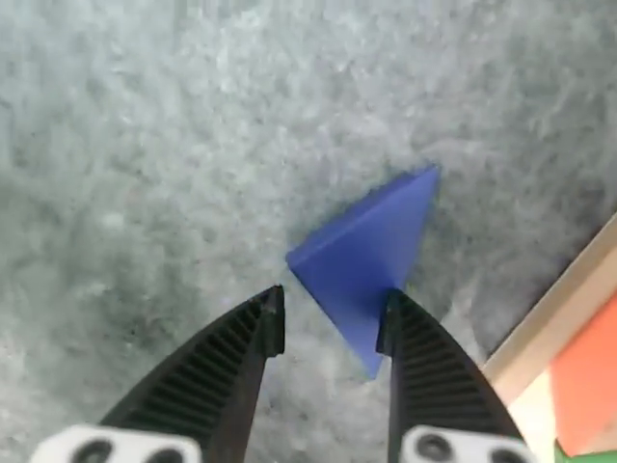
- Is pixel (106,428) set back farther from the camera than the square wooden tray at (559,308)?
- no
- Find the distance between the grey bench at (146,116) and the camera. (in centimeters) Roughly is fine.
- approx. 12cm
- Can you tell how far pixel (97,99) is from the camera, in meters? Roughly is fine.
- approx. 0.12m
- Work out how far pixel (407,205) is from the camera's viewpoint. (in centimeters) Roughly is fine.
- approx. 11cm
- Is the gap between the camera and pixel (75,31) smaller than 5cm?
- no
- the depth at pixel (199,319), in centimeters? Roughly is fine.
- approx. 14cm
